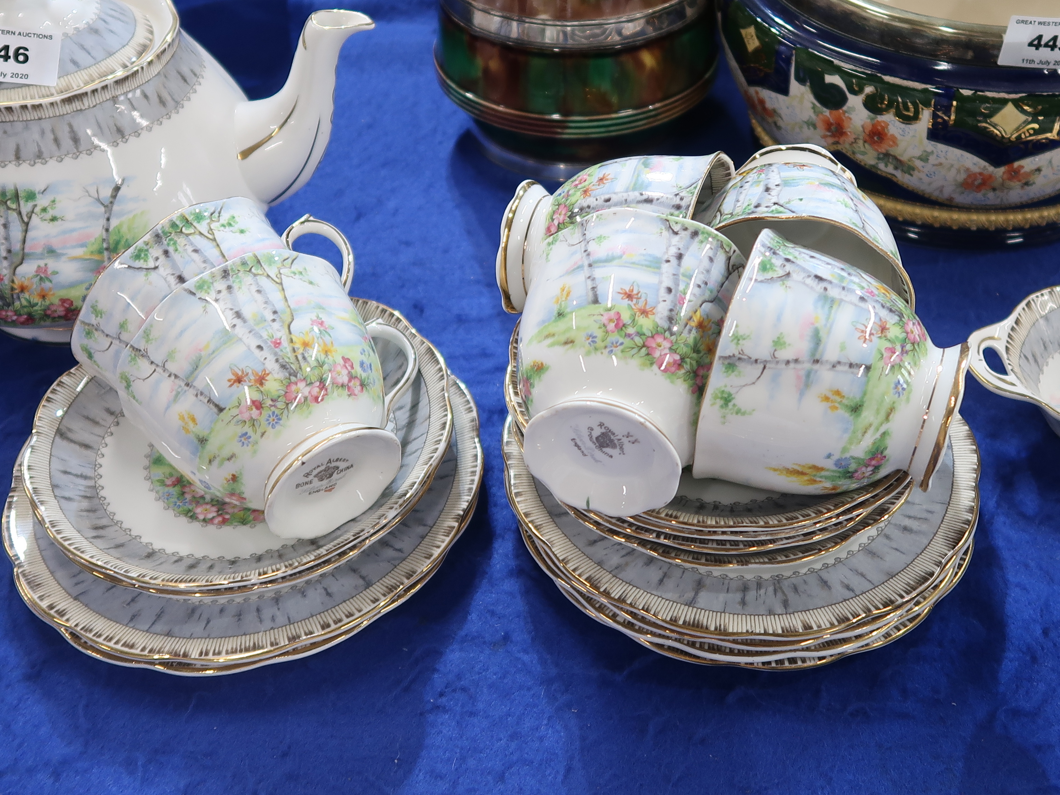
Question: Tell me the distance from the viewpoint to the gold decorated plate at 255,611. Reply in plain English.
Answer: The distance between the lens and the gold decorated plate at 255,611 is 47.3 centimetres.

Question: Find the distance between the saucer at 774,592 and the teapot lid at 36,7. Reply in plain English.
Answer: The estimated distance from the teapot lid at 36,7 to the saucer at 774,592 is 35.2 centimetres.

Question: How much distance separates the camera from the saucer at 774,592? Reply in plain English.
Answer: The saucer at 774,592 lies at roughly 46.0 centimetres from the camera.

